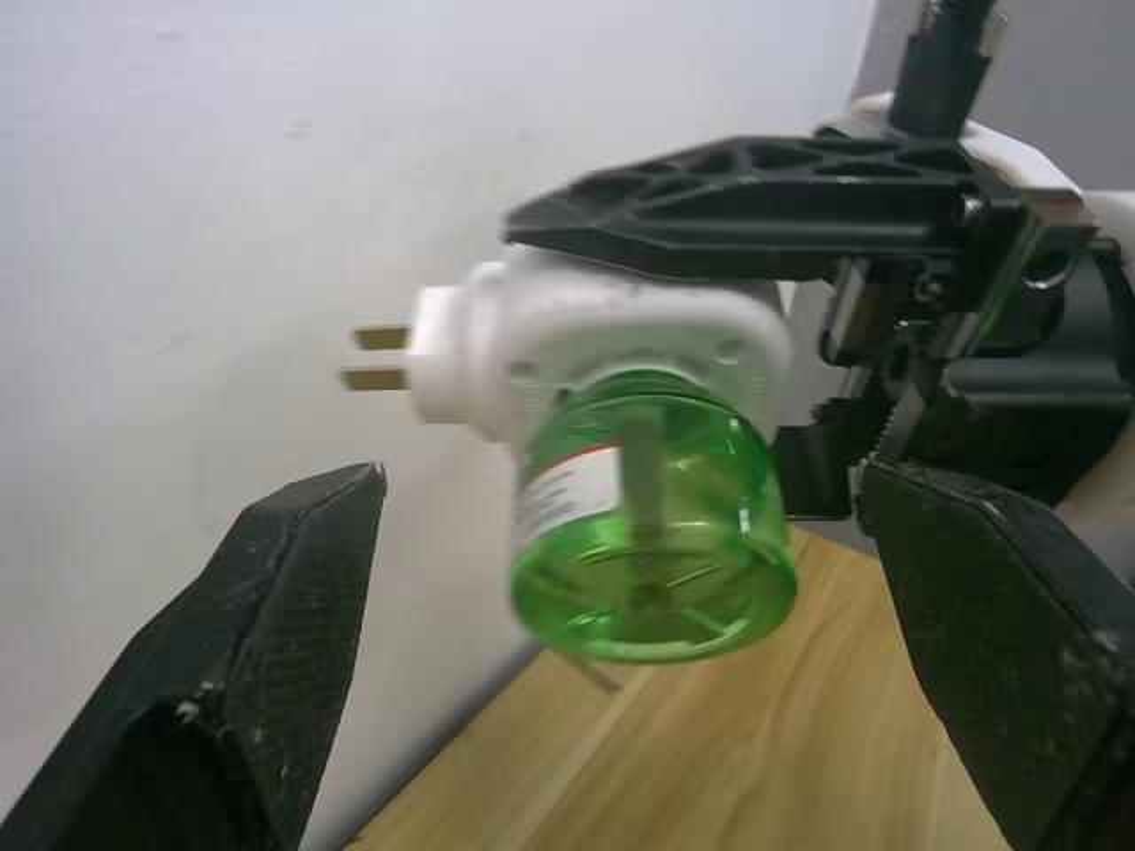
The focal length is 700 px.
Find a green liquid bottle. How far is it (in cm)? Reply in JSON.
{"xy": [651, 541], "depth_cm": 8.8}
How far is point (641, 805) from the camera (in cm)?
29.0
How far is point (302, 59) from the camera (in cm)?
15.2
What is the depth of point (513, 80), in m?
0.210
